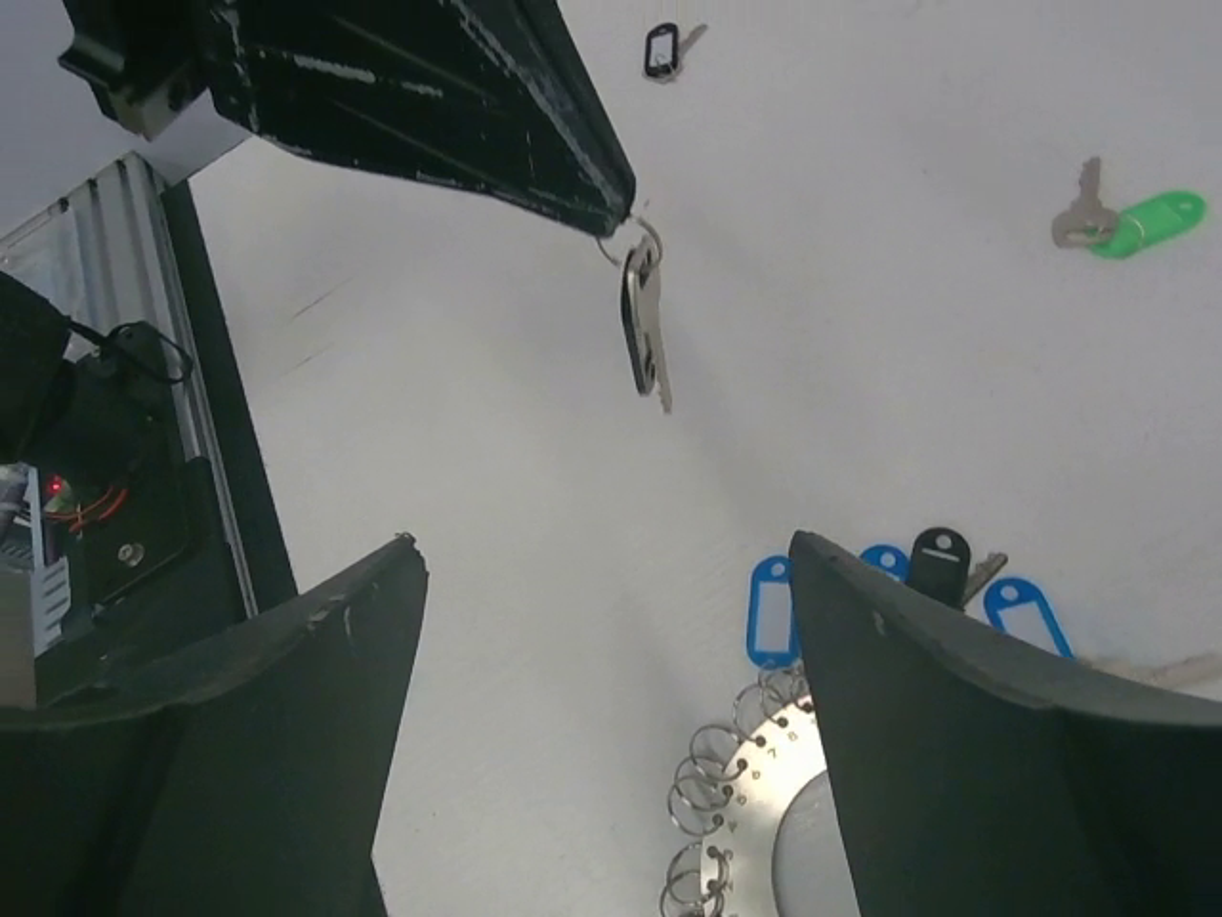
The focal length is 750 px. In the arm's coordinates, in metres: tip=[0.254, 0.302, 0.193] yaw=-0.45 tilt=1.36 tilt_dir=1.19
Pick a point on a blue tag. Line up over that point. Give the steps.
Blue tag: pixel (774, 648)
Where the gripper would land: (739, 699)
Error right in the picture ≈ 0.016 m
Error up in the picture ≈ 0.020 m
Picture right, in the arm's axes = (cos(yaw), sin(yaw)) = (cos(-0.45), sin(-0.45)) = (0.900, -0.435)
Picture up, in the arm's axes = (-sin(yaw), cos(yaw)) = (0.435, 0.900)
Move = error right × picture right + error up × picture up = 0.016 × (0.900, -0.435) + 0.020 × (0.435, 0.900) = (0.023, 0.011) m
Goal = tip + move = (0.254, 0.302) + (0.023, 0.011) = (0.277, 0.313) m
Distance to move = √(0.023² + 0.011²) = 0.025 m
Lined up already (within 0.02 m)? 0.025 ≥ 0.02, so no
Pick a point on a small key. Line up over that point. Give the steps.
Small key: pixel (1089, 224)
Where the gripper would land: (739, 699)
Error right in the picture ≈ 0.177 m
Error up in the picture ≈ 0.200 m
Picture right, in the arm's axes = (cos(yaw), sin(yaw)) = (cos(-0.45), sin(-0.45)) = (0.900, -0.435)
Picture up, in the arm's axes = (-sin(yaw), cos(yaw)) = (0.435, 0.900)
Move = error right × picture right + error up × picture up = 0.177 × (0.900, -0.435) + 0.200 × (0.435, 0.900) = (0.246, 0.103) m
Goal = tip + move = (0.254, 0.302) + (0.246, 0.103) = (0.500, 0.405) m
Distance to move = √(0.246² + 0.103²) = 0.267 m
Lined up already (within 0.02 m)? 0.267 ≥ 0.02, so no
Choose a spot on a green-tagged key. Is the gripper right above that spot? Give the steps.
Green-tagged key: pixel (1169, 214)
Where the gripper would land: (739, 699)
Error right in the picture ≈ 0.207 m
Error up in the picture ≈ 0.195 m
Picture right, in the arm's axes = (cos(yaw), sin(yaw)) = (cos(-0.45), sin(-0.45)) = (0.900, -0.435)
Picture up, in the arm's axes = (-sin(yaw), cos(yaw)) = (0.435, 0.900)
Move = error right × picture right + error up × picture up = 0.207 × (0.900, -0.435) + 0.195 × (0.435, 0.900) = (0.271, 0.085) m
Goal = tip + move = (0.254, 0.302) + (0.271, 0.085) = (0.525, 0.387) m
Distance to move = √(0.271² + 0.085²) = 0.284 m
Lined up (within 0.02 m)? 0.284 ≥ 0.02, so no
